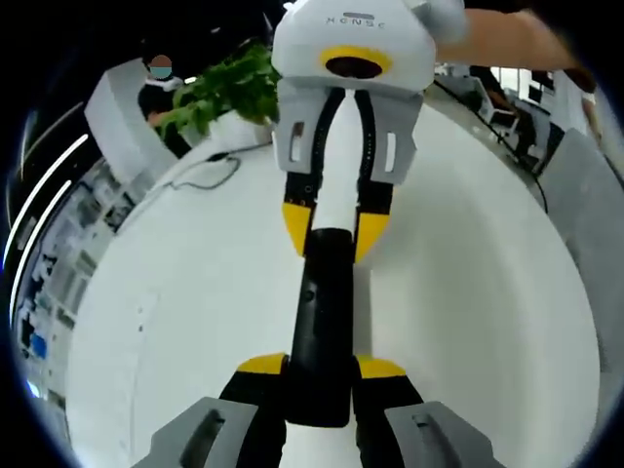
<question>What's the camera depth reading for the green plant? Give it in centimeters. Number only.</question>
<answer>32.6</answer>
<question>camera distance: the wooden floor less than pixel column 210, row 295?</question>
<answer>no wooden floor in this image</answer>
